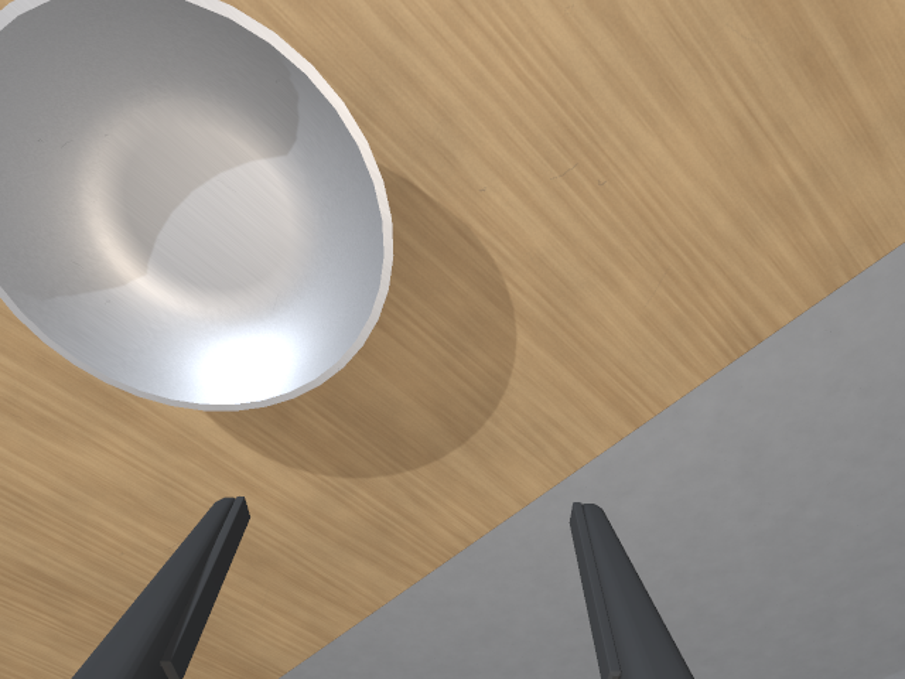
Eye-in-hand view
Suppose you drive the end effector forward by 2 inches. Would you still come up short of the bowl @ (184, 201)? yes
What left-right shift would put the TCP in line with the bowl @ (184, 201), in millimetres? I'd say 86 millimetres left.
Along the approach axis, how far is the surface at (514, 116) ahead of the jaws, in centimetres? Around 11.5 centimetres forward.
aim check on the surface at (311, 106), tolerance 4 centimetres no
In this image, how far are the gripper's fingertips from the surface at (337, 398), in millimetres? Around 129 millimetres, I'd say.
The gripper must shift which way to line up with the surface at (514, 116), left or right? Should be right.
